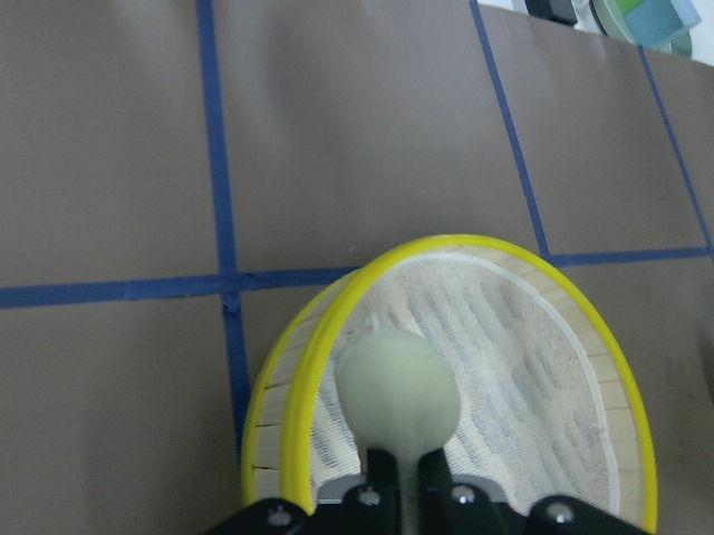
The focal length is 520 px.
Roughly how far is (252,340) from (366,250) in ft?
0.30

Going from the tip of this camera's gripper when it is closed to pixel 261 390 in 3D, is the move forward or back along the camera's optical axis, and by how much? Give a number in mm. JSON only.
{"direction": "forward", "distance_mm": 92}

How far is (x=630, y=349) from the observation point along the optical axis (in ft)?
1.33

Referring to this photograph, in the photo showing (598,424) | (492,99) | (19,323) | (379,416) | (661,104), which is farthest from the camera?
(661,104)

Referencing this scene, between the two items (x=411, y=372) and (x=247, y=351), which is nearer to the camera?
(x=411, y=372)

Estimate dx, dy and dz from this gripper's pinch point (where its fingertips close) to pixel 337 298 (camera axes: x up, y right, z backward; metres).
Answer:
(0.044, -0.023, -0.075)

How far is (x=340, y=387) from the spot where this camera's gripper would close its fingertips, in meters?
0.03

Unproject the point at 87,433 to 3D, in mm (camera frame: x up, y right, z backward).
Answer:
(-73, -121, -226)

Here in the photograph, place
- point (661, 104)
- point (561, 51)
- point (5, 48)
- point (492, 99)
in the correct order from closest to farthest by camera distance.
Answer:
point (5, 48) < point (492, 99) < point (561, 51) < point (661, 104)

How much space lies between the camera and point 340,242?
0.31m

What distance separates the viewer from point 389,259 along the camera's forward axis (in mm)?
256

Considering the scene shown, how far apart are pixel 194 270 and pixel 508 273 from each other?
0.18 m

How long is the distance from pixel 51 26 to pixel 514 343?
1.028ft

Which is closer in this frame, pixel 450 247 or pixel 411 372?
pixel 411 372

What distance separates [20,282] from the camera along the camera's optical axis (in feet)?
0.76

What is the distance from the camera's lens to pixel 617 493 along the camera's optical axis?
28.5 cm

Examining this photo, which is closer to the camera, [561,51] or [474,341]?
[474,341]

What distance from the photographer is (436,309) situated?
0.30 metres

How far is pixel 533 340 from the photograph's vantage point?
31.7 centimetres

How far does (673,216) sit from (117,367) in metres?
0.49

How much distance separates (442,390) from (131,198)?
0.19 metres

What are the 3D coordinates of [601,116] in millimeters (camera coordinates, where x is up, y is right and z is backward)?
(141, 224, -482)

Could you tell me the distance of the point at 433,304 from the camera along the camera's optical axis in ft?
0.98

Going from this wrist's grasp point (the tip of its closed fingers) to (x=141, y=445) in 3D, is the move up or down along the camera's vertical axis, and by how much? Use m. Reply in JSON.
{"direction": "down", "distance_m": 0.023}

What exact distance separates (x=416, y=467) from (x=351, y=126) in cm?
25.4

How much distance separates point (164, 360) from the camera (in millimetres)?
249

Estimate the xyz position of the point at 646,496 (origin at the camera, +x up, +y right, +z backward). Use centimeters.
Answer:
(-12.4, 15.3, -27.6)
